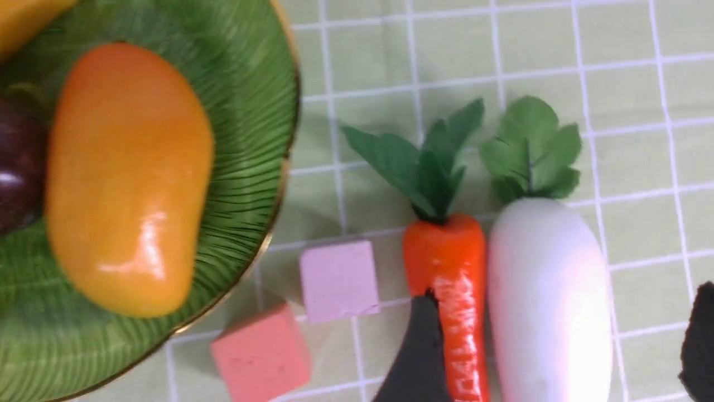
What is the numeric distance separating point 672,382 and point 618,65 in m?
0.20

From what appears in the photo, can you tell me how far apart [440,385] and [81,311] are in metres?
0.24

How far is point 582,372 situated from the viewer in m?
0.25

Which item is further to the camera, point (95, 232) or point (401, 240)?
point (401, 240)

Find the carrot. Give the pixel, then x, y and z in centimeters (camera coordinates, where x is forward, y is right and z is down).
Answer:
[454, 296], at (25.7, 5.0, 4.7)

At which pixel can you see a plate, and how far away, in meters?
[245,111], 0.271 meters

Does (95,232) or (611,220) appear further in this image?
(611,220)

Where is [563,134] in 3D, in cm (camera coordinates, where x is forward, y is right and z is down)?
(26.3, 10.7, -3.6)

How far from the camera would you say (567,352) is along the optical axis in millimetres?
250

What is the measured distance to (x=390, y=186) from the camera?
0.982ft

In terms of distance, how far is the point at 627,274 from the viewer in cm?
31.0

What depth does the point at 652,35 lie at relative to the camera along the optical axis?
31.9 centimetres

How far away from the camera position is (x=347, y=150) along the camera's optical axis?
0.30 metres

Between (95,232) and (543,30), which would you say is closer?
(95,232)

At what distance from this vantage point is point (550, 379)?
0.26 meters

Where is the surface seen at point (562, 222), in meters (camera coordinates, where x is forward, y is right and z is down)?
(0.253, 0.103, 0.009)

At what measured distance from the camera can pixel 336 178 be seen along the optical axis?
29.6cm

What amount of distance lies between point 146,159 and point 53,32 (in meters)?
0.11

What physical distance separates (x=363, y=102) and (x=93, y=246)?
16.5cm
